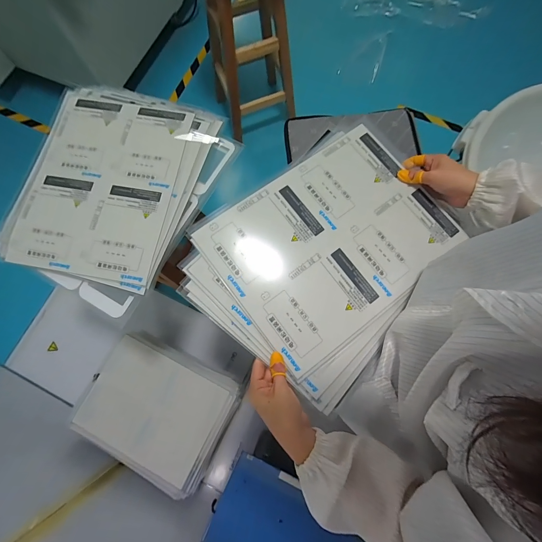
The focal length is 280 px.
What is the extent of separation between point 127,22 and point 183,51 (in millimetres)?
322

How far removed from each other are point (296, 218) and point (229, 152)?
0.752ft

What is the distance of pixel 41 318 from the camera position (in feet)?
3.833

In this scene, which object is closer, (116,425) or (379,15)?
(116,425)

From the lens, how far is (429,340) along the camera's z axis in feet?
1.119

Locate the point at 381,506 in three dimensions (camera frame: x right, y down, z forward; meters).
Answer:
(0.128, 0.273, 0.323)

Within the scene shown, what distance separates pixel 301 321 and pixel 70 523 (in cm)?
74.0

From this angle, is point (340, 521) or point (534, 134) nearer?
point (340, 521)

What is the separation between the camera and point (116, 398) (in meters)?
0.871

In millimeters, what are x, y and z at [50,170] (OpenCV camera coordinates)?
(-437, -199, 553)

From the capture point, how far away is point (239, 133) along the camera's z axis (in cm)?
124.1

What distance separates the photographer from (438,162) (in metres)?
0.454

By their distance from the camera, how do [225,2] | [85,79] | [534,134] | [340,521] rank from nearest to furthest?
[340,521] < [534,134] < [225,2] < [85,79]

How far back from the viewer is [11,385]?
1.016 m

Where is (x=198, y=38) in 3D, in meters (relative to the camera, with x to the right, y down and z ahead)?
(-0.395, -1.267, 1.523)

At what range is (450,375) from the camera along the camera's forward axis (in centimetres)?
25.8

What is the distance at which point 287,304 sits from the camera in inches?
16.90

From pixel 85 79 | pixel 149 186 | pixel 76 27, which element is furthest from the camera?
pixel 85 79

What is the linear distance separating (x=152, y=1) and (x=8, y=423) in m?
1.784

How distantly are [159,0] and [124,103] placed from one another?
1.169m

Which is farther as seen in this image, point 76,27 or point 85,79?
point 85,79

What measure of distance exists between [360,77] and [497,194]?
1.816 meters

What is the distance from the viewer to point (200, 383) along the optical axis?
1.009 m
